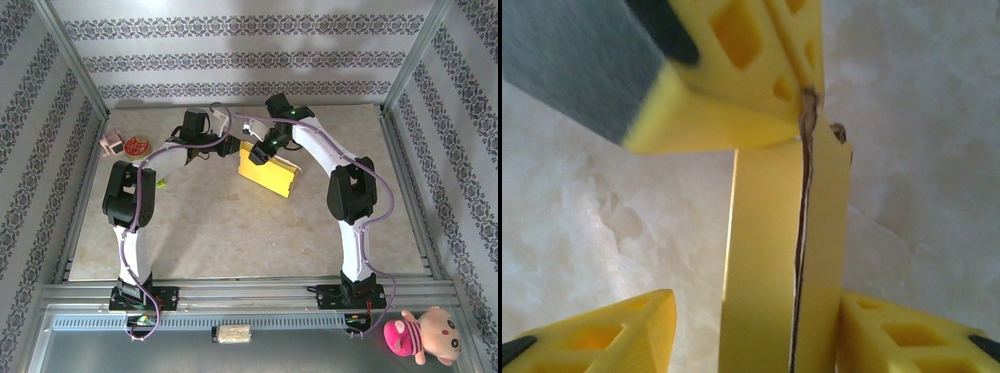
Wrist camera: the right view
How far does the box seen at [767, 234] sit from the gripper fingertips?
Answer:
roughly 2.9 centimetres
